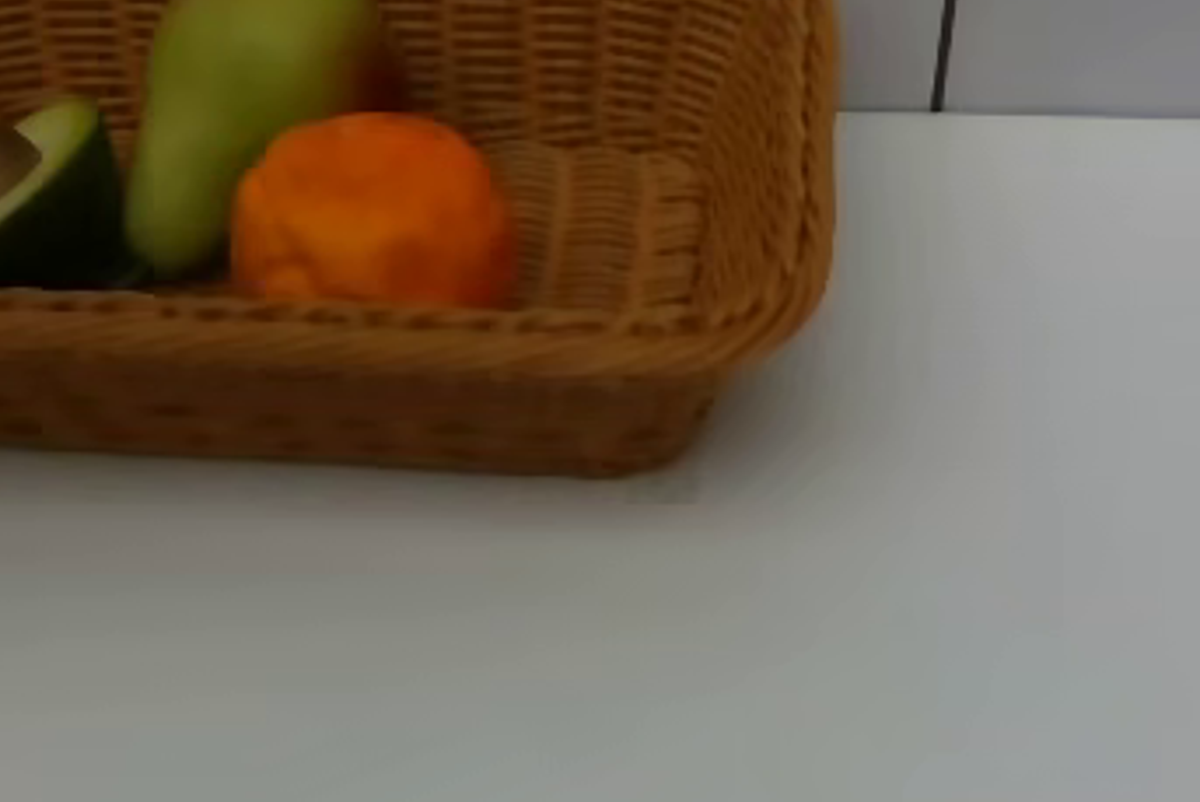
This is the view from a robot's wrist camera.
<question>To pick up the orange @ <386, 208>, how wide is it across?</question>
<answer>7.1 cm.</answer>
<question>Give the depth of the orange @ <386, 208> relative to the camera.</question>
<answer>53.2 cm.</answer>
